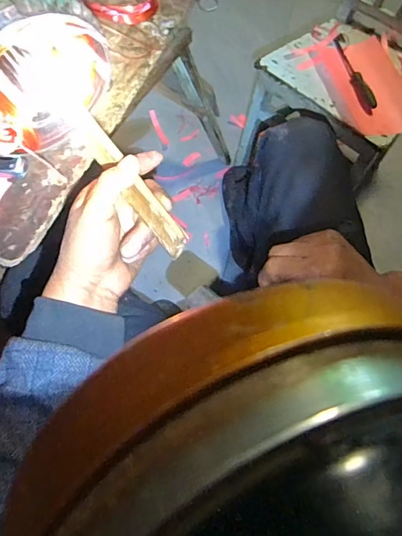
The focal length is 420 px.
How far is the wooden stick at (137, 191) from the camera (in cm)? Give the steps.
Edges: (73, 113), (182, 251)
Actual size parallel to the image plane ≈ 16.8 cm
Size in pixels = sqrt((182 - 73)^2 + (251 - 113)^2) = 176 px
Distance = focal length * actual size / size in pixels = 420 * 16.8 / 176 = 40.1 cm
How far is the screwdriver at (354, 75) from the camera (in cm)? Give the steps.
Edges: (335, 37), (372, 111)
Actual size parallel to the image plane ≈ 18.5 cm
Size in pixels = sqrt((372 - 335)^2 + (111 - 37)^2) = 83 px
Distance = focal length * actual size / size in pixels = 420 * 18.5 / 83 = 93.6 cm
